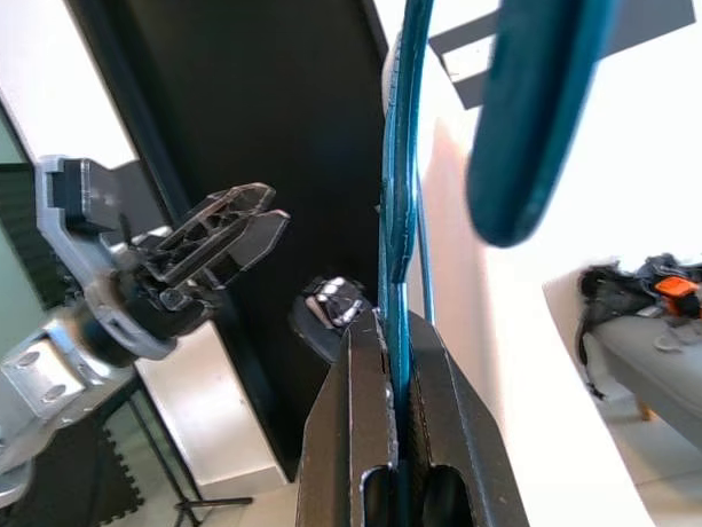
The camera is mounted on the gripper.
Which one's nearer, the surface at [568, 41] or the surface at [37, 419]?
the surface at [568, 41]
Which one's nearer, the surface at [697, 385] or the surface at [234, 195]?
the surface at [234, 195]
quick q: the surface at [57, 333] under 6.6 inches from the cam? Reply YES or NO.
NO
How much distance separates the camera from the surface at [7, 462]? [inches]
11 inches
